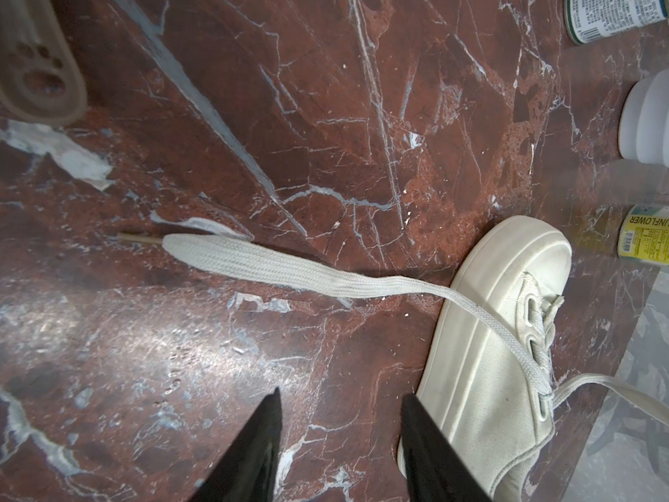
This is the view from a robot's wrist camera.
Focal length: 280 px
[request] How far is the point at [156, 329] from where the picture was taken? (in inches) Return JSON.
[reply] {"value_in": 5.6}
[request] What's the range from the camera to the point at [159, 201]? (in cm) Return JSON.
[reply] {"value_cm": 13.1}
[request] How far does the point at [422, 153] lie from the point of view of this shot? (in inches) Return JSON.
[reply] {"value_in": 7.9}
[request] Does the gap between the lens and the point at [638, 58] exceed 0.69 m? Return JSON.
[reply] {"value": false}
